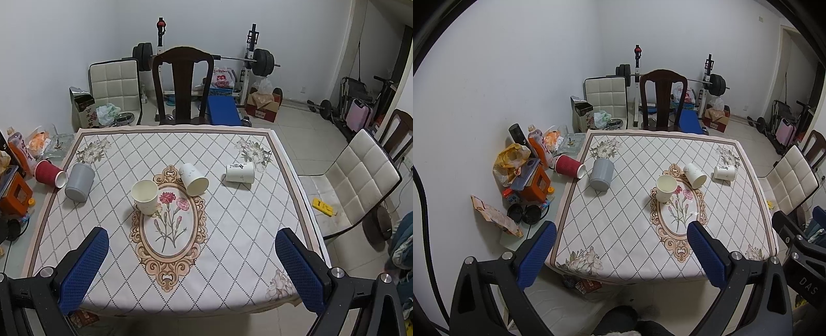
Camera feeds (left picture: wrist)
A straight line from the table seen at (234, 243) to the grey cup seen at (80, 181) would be 49.0 cm long.
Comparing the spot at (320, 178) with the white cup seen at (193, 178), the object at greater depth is the spot at (320, 178).
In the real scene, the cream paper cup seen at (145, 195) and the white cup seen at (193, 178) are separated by 14.6 cm, point to point.
